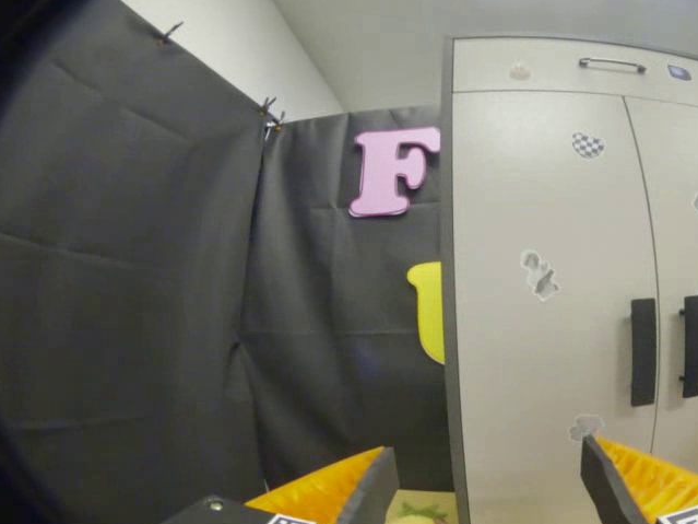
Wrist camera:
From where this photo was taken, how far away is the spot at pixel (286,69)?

Roughly 183 cm from the viewpoint.

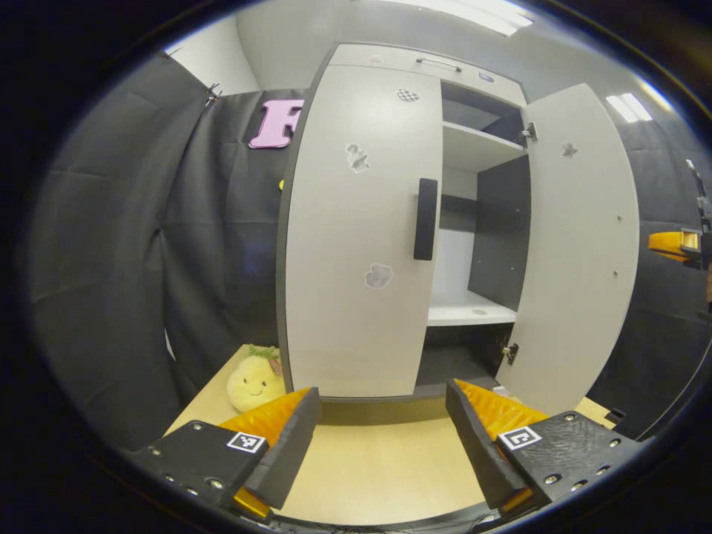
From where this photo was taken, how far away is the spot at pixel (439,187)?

Roughly 40 cm from the viewpoint.

